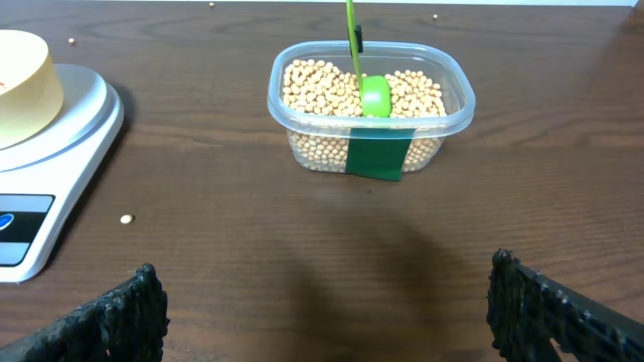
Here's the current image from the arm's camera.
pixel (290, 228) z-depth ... 0.253 meters
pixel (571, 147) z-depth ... 0.321 meters
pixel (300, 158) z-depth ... 0.277 meters
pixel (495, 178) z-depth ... 0.292 meters
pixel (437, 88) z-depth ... 0.289 meters
